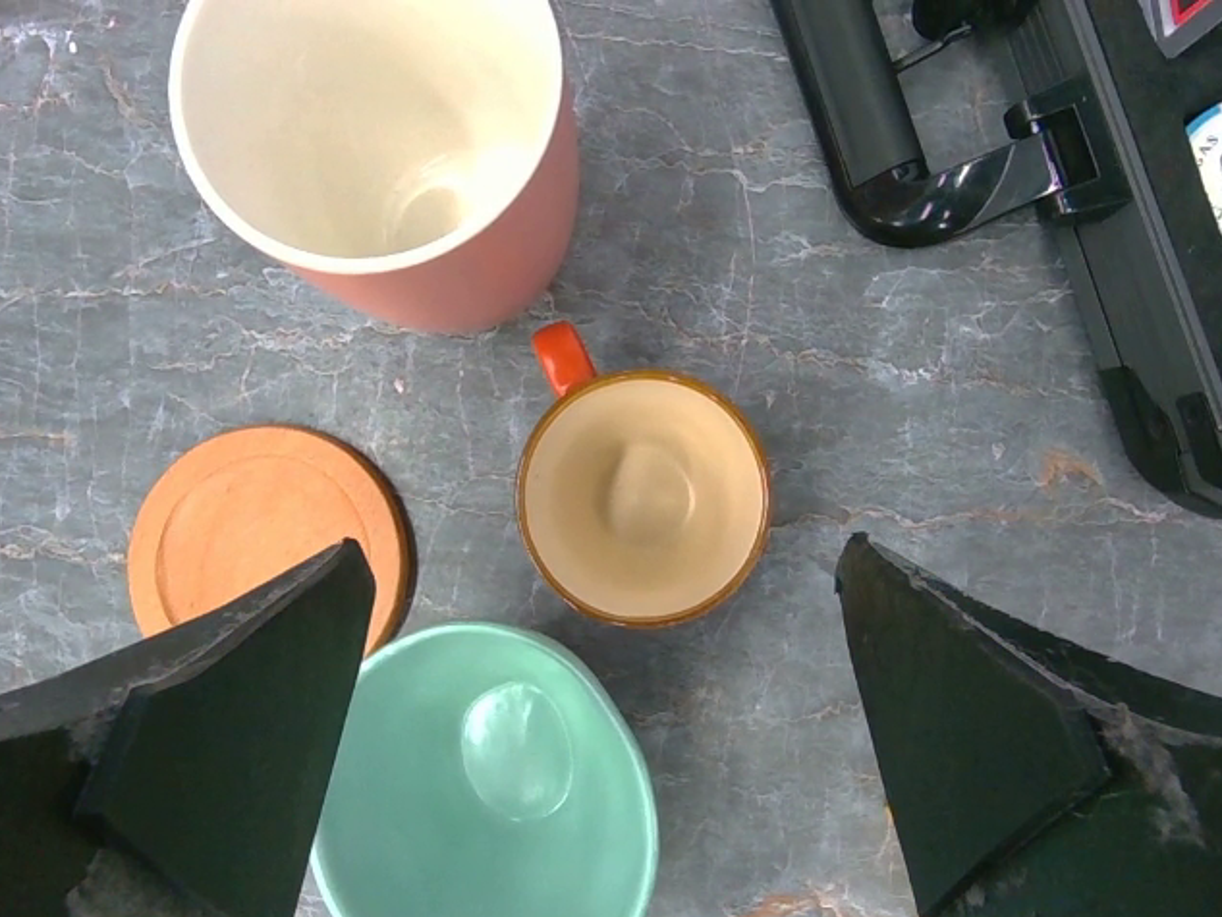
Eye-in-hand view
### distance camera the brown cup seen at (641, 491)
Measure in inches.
around 10.3 inches

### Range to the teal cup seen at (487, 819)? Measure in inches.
around 10.0 inches

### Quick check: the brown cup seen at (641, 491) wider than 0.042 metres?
yes

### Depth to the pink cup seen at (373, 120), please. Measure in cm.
around 23.6 centimetres

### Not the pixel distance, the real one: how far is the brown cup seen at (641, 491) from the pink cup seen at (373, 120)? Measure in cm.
around 13.3 centimetres

